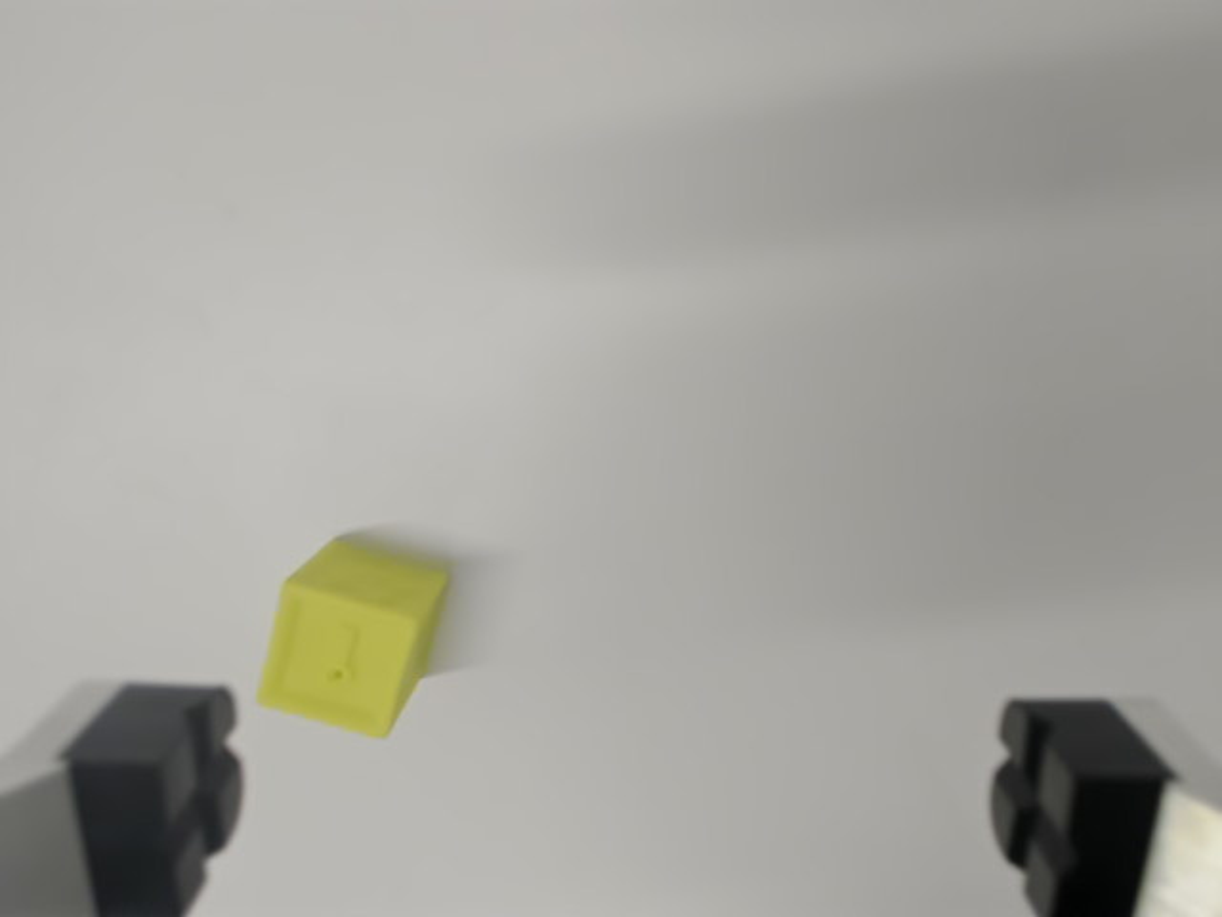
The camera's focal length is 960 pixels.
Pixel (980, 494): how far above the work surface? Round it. 0.00 meters.
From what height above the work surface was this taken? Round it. 0.40 meters.
